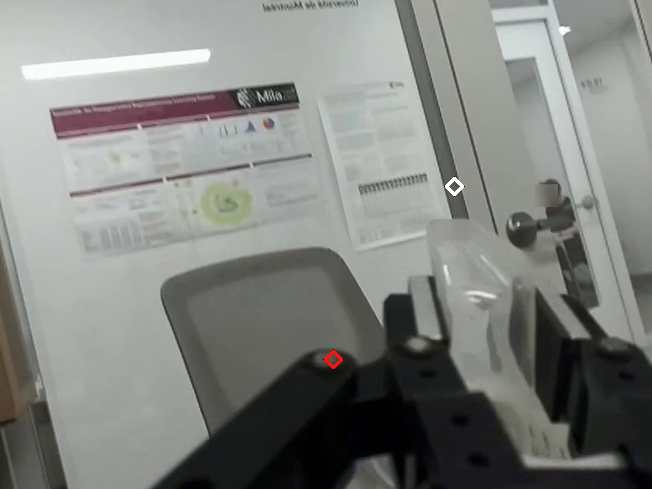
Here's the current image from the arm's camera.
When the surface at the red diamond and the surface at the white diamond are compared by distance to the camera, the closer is the surface at the red diamond.
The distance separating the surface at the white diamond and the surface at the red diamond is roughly 1.47 meters.
